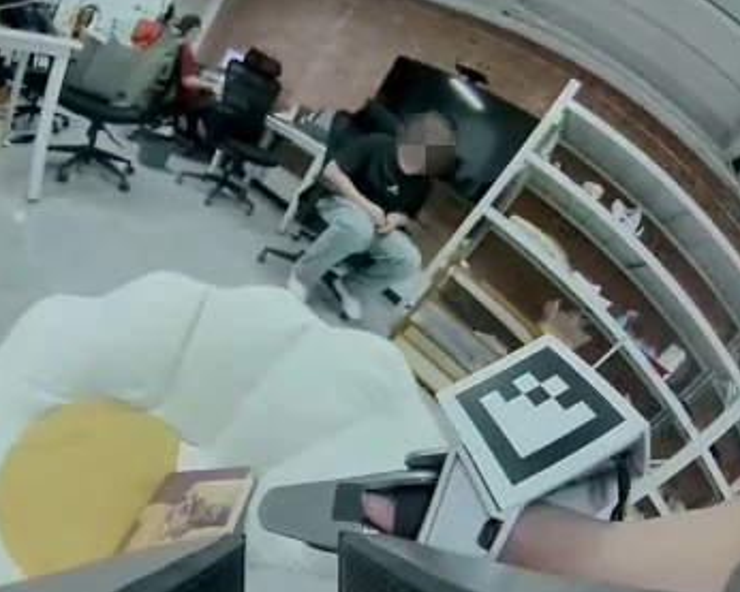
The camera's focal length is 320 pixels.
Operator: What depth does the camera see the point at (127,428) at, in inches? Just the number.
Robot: 16.9
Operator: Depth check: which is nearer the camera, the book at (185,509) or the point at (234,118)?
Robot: book at (185,509)
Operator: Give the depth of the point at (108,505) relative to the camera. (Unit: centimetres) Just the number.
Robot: 30.2
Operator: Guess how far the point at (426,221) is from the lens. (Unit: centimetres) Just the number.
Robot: 290.5
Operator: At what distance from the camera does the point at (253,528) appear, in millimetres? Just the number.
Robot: 323
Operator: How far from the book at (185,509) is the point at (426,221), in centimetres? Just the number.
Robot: 284.0
